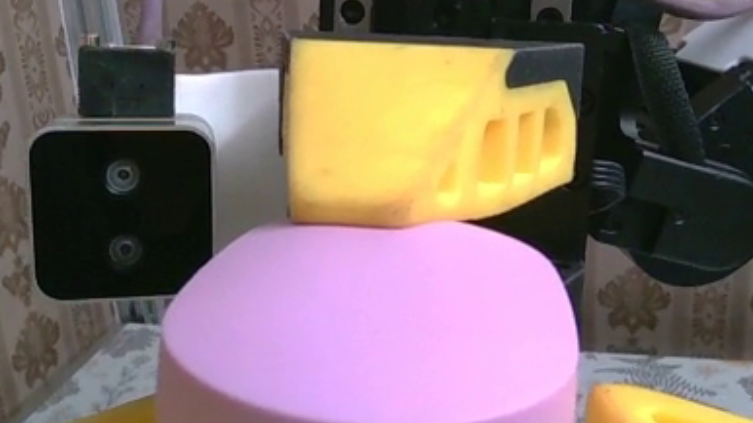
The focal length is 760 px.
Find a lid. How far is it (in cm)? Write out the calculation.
Pixel: (356, 375)
Edge pixels: (160, 372), (574, 372)
Size in the image = 574 - 160 = 414 px
Real size ~ 3.6 cm
Distance = focal length * real size / size in the image = 760 * 3.6 / 414 = 6.6 cm
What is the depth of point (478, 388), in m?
0.061
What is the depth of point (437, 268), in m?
0.082
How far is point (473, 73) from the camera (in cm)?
10.7
